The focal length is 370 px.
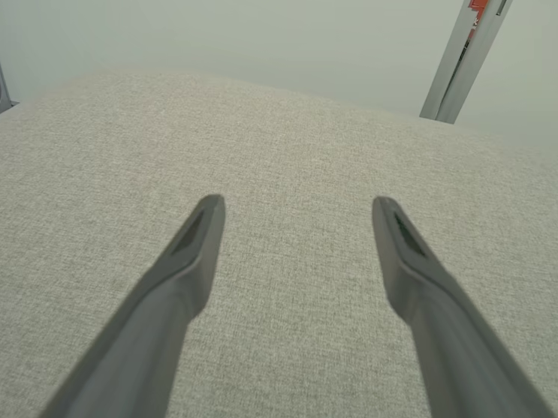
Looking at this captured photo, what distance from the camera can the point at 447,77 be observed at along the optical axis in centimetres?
69.2

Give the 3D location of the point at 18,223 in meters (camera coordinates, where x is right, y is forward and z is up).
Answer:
(-0.162, 0.229, -0.009)

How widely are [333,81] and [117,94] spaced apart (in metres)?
0.47

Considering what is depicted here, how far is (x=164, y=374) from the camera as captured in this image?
0.07 metres

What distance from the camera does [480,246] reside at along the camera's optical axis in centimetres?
25.9

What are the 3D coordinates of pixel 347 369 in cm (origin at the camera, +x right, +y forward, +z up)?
(3.4, 18.7, -8.0)

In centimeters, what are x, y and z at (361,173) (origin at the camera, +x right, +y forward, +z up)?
(7.0, 30.9, 3.1)

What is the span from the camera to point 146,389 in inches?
2.47

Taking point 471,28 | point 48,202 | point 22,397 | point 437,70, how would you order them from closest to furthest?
point 22,397
point 48,202
point 471,28
point 437,70

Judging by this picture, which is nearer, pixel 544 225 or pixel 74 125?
pixel 544 225

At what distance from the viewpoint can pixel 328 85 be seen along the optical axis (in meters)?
0.74

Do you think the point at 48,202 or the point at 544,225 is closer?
the point at 48,202

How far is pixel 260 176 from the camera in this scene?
288mm

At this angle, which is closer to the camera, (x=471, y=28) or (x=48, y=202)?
(x=48, y=202)

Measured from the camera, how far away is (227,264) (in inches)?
8.72

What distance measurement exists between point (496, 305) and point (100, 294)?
0.23 m

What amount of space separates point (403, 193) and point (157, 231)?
0.623ft

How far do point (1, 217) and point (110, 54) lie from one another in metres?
0.67

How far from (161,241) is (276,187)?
0.307 feet

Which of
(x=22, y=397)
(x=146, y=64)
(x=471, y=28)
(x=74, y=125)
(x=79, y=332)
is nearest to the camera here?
(x=22, y=397)

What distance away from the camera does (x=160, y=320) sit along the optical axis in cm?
7.1

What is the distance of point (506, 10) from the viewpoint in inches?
23.84
